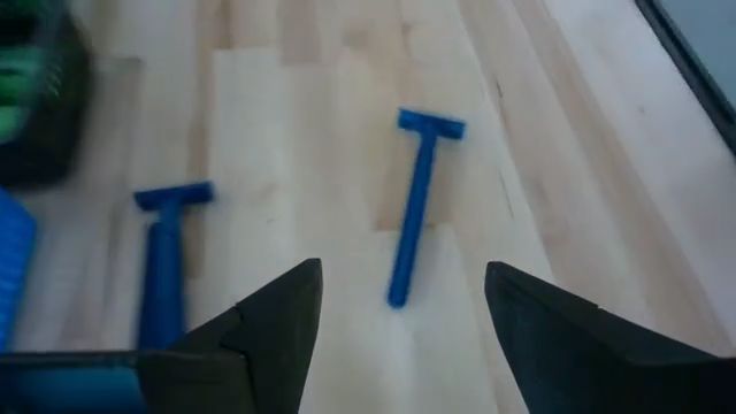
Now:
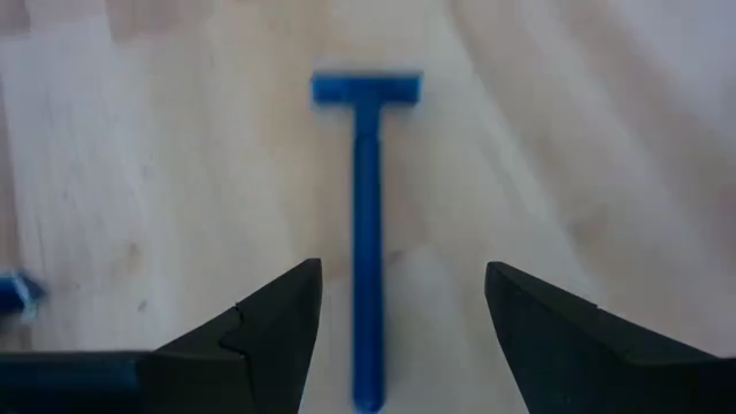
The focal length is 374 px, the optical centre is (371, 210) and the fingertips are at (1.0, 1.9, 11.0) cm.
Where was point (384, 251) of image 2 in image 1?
[422, 221]
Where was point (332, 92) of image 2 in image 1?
[409, 122]
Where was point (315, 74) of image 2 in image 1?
[399, 109]
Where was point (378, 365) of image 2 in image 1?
[407, 280]
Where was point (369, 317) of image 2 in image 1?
[408, 252]
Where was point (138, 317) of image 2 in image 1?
[267, 227]
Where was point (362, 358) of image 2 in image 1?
[398, 273]
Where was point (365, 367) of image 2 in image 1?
[399, 278]
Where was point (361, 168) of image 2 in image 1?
[419, 168]
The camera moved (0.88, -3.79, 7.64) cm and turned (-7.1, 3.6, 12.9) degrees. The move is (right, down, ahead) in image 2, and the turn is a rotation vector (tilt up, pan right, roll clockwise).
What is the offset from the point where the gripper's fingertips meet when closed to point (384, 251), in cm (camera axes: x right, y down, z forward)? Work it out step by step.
Match in image 1: (422, 221)
Lens distortion: small
With the camera's turn undone = (422, 221) rotated by (7.1, -3.6, -12.9) degrees = (395, 166)
Shift in y = 166 - 251 = -85 px
Pixels from centre = 166 - 210 = -44 px
Depth = (focal length * move down - pixels from centre * move ahead) / shift = (374 * (-3.79) - (-44) * 7.64) / (-85) = (-1417.46 - (-336.16)) / (-85) = -1081.3 / (-85) = 12.7 cm
Right of the camera = (x - centre x) * depth / focal length = (384 - 371) * 12.7 / 374 = 0.4 cm
Down from the camera = (y - centre y) * depth / focal length = (251 - 210) * 12.7 / 374 = 1.4 cm
Offset = (right, down, depth) - fingertips = (0.4, 1.4, 12.7) - (1.0, 1.9, 11.0) = (-0.6, -0.5, 1.7) cm
Between the fingers? no
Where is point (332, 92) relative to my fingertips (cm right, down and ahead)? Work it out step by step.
Match in image 1: (409, 122)
Lens distortion: small
With the camera's turn undone = (409, 122) rotated by (7.1, -3.6, -12.9) degrees = (360, 68)
Shift in x = 360 - 332 = 28 px
Pixels from centre = 360 - 371 = -11 px
Depth = (focal length * move right - pixels from centre * move ahead) / shift = (374 * 0.88 - (-11) * 7.64) / 28 = (329.12 - (-84.04)) / 28 = 413.16 / 28 = 14.8 cm
Right of the camera = (x - centre x) * depth / focal length = (332 - 371) * 14.8 / 374 = -1.5 cm
Down from the camera = (y - centre y) * depth / focal length = (92 - 210) * 14.8 / 374 = -4.7 cm
Offset = (right, down, depth) - fingertips = (-1.5, -4.7, 14.8) - (1.0, 1.9, 11.0) = (-2.5, -6.6, 3.8) cm
Between the fingers? no
